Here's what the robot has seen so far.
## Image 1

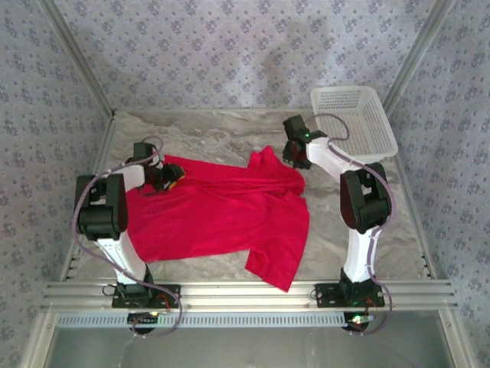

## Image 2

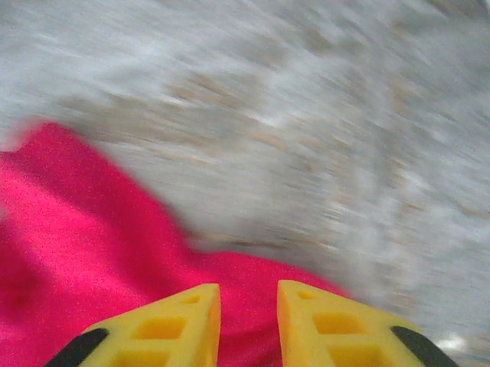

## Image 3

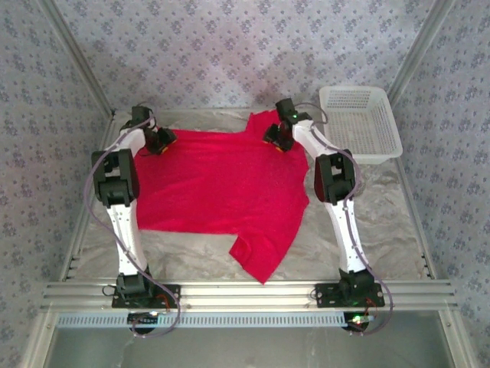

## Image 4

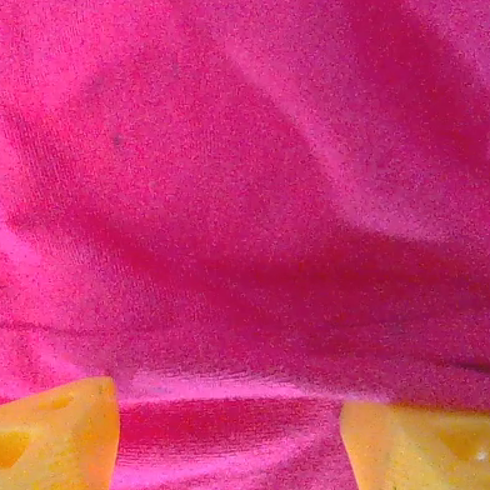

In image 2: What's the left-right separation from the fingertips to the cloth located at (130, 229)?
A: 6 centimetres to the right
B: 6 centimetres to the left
B
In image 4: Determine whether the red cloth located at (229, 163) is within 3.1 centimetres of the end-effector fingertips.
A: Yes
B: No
B
